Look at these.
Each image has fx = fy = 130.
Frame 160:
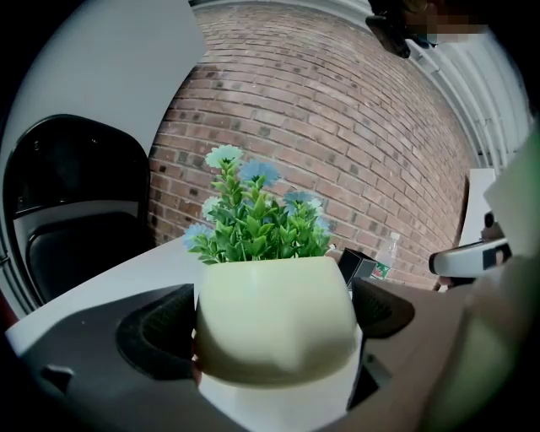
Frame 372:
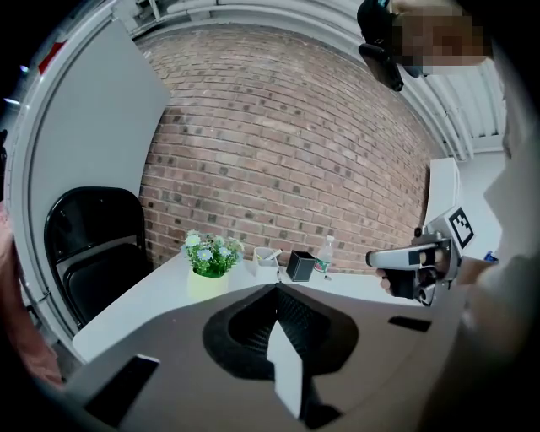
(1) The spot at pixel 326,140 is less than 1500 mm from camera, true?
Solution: Yep
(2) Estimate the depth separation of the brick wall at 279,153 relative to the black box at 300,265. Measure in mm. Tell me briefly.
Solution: Just about 77 mm.
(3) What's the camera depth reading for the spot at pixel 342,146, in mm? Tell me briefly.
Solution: The depth is 616 mm.
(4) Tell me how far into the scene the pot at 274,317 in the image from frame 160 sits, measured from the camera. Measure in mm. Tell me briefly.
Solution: Roughly 53 mm from the viewpoint.
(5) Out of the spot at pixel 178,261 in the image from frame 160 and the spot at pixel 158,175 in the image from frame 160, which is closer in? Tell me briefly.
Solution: The spot at pixel 178,261 in the image from frame 160.
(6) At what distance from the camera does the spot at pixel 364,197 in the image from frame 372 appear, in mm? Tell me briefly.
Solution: I'd estimate 676 mm.
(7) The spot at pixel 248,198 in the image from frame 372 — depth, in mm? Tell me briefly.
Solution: Approximately 596 mm.
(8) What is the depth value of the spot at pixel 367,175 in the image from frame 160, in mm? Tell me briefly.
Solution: 427 mm from the camera.
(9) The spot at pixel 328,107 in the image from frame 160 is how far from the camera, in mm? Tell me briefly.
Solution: It's about 386 mm away.
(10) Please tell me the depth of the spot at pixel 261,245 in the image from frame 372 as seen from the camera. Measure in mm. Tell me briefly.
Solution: Around 634 mm.
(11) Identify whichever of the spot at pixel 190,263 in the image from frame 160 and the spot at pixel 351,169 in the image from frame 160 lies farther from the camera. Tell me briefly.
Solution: The spot at pixel 351,169 in the image from frame 160, by depth.
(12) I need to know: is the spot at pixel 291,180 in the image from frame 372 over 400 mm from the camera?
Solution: Yep
